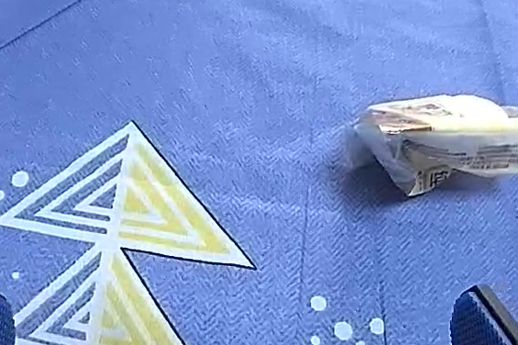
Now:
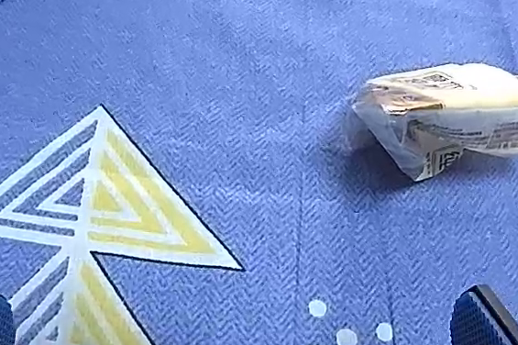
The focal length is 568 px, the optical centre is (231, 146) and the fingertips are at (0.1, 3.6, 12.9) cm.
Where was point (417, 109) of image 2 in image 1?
[409, 131]
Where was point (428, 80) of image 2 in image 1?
[422, 107]
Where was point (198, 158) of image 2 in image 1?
[217, 171]
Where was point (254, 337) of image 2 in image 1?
[262, 325]
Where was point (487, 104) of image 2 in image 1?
[470, 128]
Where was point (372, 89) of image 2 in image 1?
[372, 113]
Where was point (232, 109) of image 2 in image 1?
[248, 129]
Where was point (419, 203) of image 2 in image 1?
[411, 216]
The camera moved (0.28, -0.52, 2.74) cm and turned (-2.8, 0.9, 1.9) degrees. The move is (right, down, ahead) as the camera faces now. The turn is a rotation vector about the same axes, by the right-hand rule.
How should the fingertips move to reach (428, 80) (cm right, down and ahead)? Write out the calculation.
Match in image 1: (422, 107)
Lens distortion: small
Without the rotation = (422, 107) rotated by (2.8, -0.9, -1.9) degrees = (411, 73)
Disparity in x = 411 − 428 = -17 px
Pixels from centre = 411 − 231 = 180 px
Depth = (focal length × move right − pixels from centre × move ahead) / disparity = (568 × 0.28 − 180 × 2.74) / (-17) = (159.04 − 493.2) / (-17) = -334.16 / (-17) = 19.7 cm
Right of the camera ≈ 7.2 cm
Down from the camera ≈ -2.4 cm
From the fingertips = (right, down, depth) − fingertips = (7.2, -2.4, 19.7) − (0.1, 3.6, 12.9) = (7.1, -6.0, 6.8) cm
Would the fingertips close on that exact spot? no
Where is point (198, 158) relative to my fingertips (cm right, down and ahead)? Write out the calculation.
Match in image 1: (217, 171)
Lens distortion: small
Without the rotation = (217, 171) rotated by (2.8, -0.9, -1.9) degrees = (208, 144)
Disparity in y = 144 − 158 = -14 px
Pixels from centre = 144 − 146 = -2 px
Depth = (focal length × move down − pixels from centre × move ahead) / disparity = (568 × (-0.52) − (-2) × 2.74) / (-14) = (-295.36 − (-5.48)) / (-14) = -289.88 / (-14) = 20.7 cm
Right of the camera = (x − centre x) × depth / focal length = (198 − 231) × 20.7 / 568 = -1.2 cm
Down from the camera = (y − centre y) × depth / focal length = (158 − 146) × 20.7 / 568 = 0.4 cm
From the fingertips = (right, down, depth) − fingertips = (-1.2, 0.4, 20.7) − (0.1, 3.6, 12.9) = (-1.3, -3.2, 7.8) cm
Would the fingertips close on that exact spot? no
